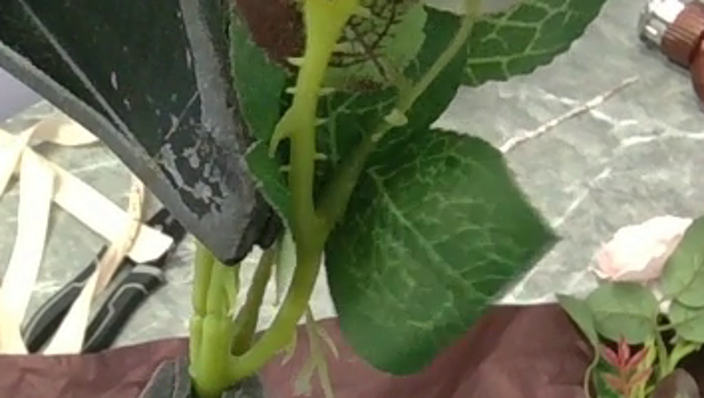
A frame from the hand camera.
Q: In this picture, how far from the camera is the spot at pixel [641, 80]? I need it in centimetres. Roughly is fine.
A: approximately 60 cm
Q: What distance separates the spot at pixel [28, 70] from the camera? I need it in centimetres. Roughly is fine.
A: approximately 12 cm
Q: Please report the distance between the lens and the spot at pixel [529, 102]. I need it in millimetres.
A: approximately 605 mm
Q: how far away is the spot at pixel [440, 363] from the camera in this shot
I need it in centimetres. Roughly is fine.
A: approximately 48 cm
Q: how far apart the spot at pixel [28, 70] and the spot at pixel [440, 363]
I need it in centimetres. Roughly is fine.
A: approximately 38 cm
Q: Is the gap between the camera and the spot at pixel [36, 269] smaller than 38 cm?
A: no
